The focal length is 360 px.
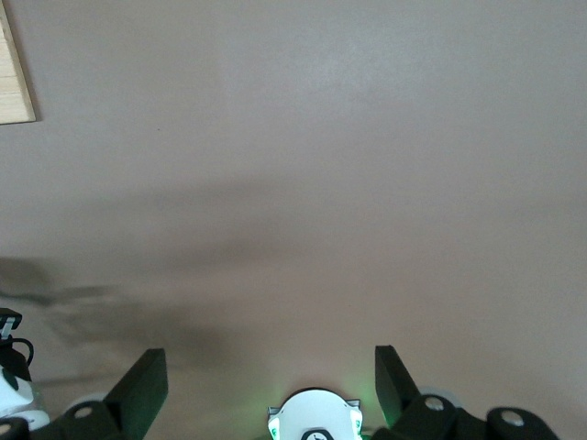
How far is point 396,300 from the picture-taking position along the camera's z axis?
0.65 meters

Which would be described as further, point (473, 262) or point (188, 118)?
point (473, 262)

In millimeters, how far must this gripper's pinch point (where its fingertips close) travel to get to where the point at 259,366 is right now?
564

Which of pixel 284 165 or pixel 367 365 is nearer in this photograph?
pixel 284 165

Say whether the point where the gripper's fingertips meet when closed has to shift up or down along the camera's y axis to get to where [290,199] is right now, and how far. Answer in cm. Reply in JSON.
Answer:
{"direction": "up", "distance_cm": 9.6}

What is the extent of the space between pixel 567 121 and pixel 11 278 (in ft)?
3.19

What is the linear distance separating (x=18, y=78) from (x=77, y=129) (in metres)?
0.10

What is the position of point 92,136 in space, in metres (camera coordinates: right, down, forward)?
(-0.320, -0.134, 0.554)

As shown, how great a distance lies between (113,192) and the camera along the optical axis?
1.899 feet

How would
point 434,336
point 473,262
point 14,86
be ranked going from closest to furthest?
point 14,86 → point 473,262 → point 434,336

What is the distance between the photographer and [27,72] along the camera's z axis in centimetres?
52.5

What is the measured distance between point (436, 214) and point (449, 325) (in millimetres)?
225

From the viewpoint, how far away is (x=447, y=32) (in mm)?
527

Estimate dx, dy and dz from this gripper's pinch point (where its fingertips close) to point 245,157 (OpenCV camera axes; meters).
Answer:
(-0.070, -0.163, 0.406)

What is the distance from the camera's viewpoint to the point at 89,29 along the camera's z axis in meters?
0.51

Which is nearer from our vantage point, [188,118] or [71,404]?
[188,118]

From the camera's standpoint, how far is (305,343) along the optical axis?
26.35 inches

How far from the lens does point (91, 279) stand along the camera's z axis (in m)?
0.62

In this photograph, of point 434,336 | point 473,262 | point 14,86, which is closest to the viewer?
point 14,86

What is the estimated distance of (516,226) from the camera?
617mm

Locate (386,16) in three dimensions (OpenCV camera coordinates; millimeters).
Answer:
(134, -302, 519)

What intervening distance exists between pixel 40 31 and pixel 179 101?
21.4cm

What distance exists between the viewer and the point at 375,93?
0.55 m

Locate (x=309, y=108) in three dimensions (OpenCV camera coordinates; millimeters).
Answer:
(21, -176, 552)

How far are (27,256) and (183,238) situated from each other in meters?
0.27

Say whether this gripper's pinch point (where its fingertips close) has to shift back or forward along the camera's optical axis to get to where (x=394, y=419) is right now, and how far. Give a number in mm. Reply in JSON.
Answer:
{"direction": "back", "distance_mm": 46}

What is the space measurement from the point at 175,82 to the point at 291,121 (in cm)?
18.4
